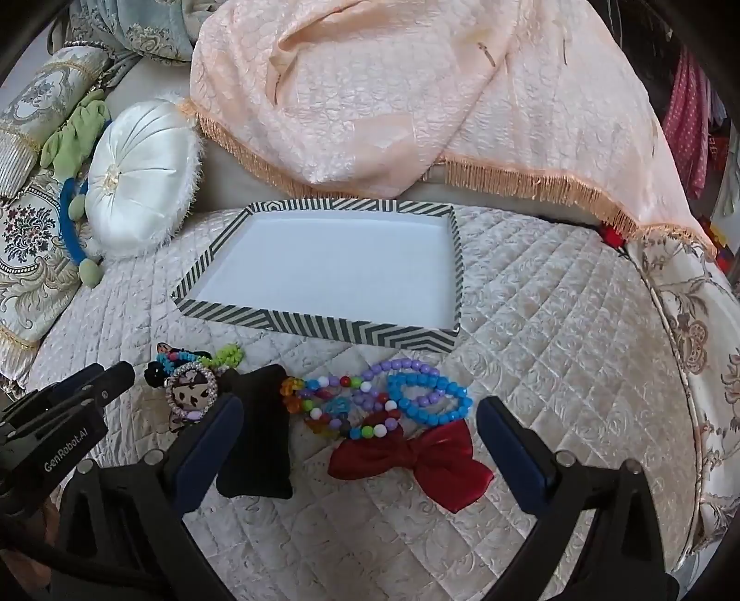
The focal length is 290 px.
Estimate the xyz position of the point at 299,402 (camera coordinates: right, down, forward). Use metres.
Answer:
(-0.045, 0.066, 0.207)

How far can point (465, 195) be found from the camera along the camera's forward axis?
427mm

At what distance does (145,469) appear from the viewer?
2.16 inches

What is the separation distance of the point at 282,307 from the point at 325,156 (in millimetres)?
273

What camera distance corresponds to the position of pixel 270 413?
0.648ft

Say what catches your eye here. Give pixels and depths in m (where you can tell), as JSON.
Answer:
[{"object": "red bow", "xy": [416, 457], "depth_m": 0.172}, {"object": "woven rope bracelet", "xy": [192, 393]}, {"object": "round white satin cushion", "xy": [138, 180], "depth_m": 0.376}, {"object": "shallow striped tray", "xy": [319, 328], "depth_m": 0.262}, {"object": "black pouch", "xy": [259, 444], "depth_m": 0.179}, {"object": "peach fringed cloth", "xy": [416, 93], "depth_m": 0.326}]

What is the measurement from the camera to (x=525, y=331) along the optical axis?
0.849ft

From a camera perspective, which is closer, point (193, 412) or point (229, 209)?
point (193, 412)

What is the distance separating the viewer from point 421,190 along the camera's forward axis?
43.8 centimetres

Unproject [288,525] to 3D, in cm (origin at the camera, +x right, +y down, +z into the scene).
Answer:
(-5.1, 15.3, 16.1)

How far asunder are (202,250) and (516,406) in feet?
1.639

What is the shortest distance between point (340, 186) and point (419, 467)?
0.418 meters

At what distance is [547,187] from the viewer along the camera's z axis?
1.127 feet

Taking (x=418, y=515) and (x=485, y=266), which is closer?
(x=418, y=515)

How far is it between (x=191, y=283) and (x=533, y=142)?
541 millimetres

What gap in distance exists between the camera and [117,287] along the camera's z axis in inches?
15.79

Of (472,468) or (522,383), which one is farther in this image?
(522,383)

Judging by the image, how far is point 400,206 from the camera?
384 millimetres
